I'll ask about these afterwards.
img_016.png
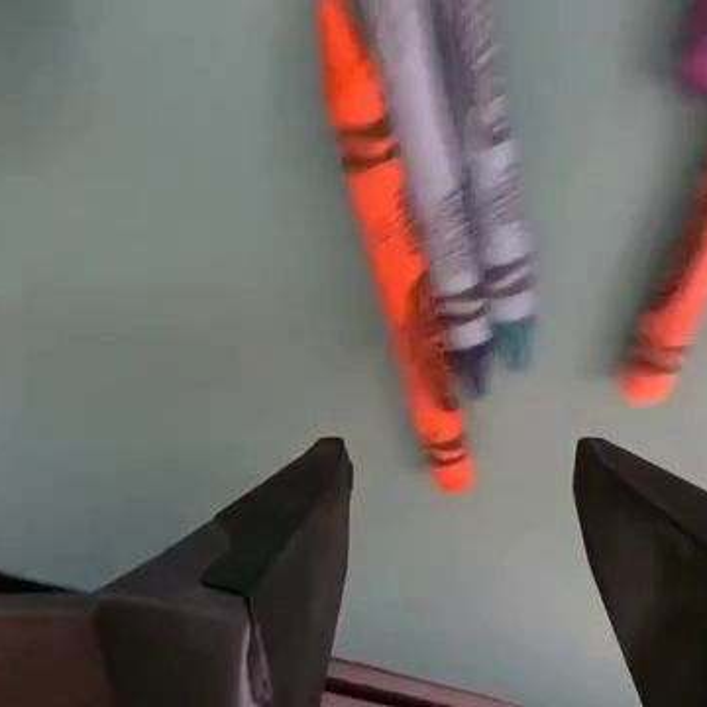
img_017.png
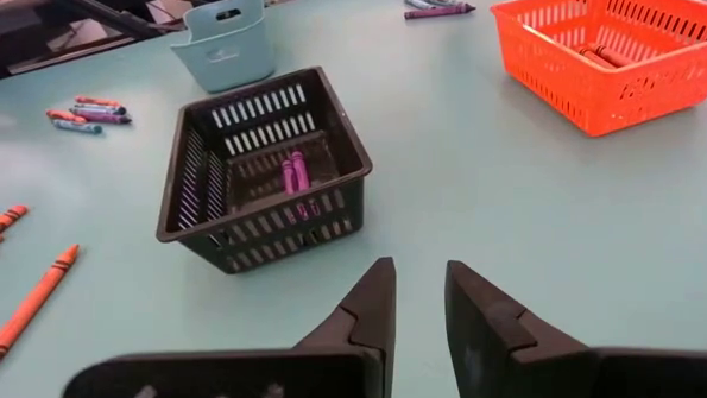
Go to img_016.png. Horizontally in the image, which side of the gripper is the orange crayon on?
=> right
